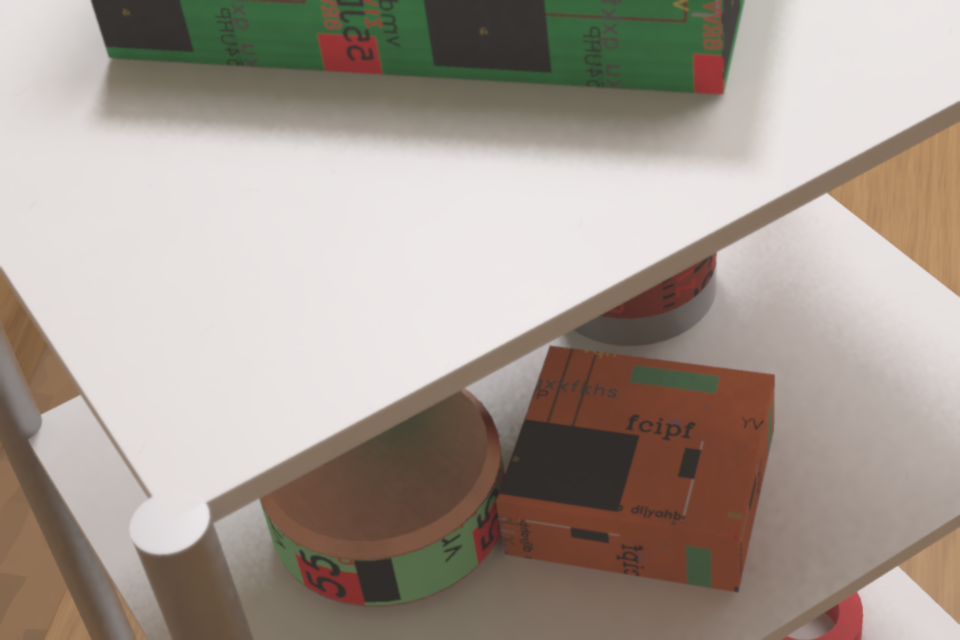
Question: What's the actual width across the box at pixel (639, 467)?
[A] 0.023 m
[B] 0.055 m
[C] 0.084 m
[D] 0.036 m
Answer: C

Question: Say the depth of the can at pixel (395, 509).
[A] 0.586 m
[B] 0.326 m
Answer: A

